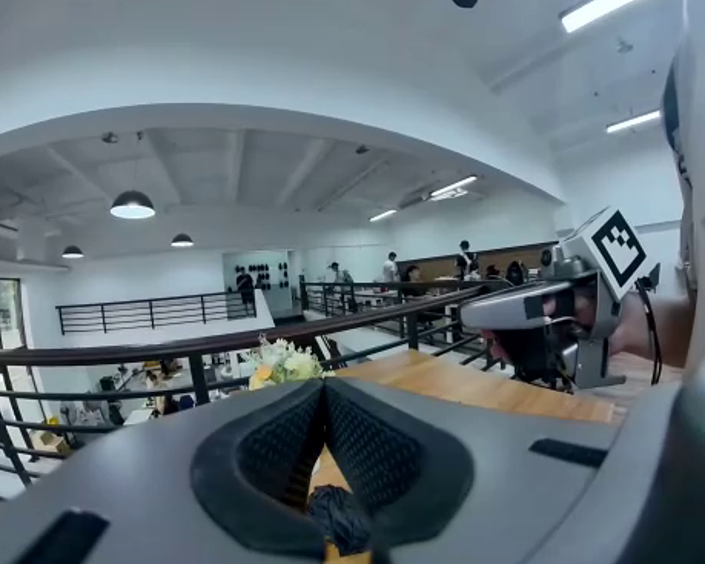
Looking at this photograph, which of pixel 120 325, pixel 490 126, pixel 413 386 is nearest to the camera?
pixel 413 386

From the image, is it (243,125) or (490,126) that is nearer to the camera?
(243,125)

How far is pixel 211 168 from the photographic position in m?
3.85

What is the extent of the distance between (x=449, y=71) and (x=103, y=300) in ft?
29.23

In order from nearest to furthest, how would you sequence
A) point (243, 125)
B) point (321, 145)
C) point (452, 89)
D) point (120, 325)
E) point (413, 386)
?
point (413, 386) → point (243, 125) → point (452, 89) → point (321, 145) → point (120, 325)

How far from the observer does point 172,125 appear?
884 mm

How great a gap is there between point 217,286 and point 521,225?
840.6cm

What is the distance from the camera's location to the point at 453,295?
70.84 inches

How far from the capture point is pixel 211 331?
595.3cm

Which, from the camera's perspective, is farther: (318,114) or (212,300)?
(212,300)

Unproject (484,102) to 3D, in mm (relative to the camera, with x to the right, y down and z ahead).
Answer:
(1748, -2187, 2304)

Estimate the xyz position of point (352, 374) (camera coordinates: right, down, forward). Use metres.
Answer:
(0.007, 0.445, 1.088)

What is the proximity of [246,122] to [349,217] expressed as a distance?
6.64 metres

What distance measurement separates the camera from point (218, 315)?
6.17m

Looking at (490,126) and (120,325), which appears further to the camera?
(120,325)

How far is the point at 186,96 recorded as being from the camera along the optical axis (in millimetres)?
775

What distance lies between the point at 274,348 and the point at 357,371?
69.4cm

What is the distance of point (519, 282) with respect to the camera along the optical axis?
263.0cm

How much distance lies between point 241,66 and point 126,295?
706.3 cm

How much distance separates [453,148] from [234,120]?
5.823 feet

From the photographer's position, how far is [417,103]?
1615 mm

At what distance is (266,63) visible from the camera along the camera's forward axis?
98.4 centimetres

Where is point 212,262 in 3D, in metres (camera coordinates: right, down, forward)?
(-4.173, -0.573, 6.118)
